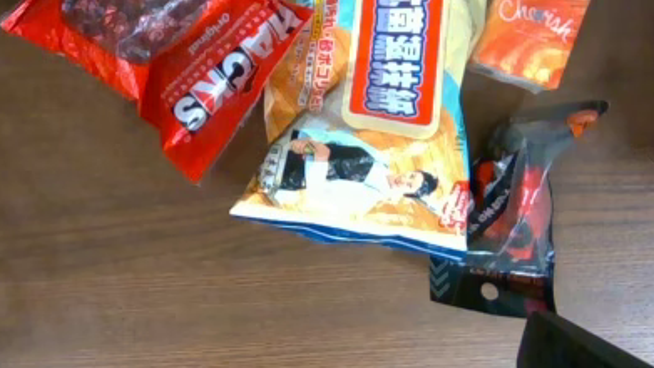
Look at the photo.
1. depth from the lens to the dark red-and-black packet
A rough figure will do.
~295 mm
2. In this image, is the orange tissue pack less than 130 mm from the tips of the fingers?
no
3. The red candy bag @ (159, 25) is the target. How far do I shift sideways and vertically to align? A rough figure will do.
54 mm left, then 2 mm up
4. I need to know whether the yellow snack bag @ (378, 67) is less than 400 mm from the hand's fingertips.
yes
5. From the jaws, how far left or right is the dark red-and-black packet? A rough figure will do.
138 mm right
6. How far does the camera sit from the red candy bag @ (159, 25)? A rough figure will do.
~303 mm
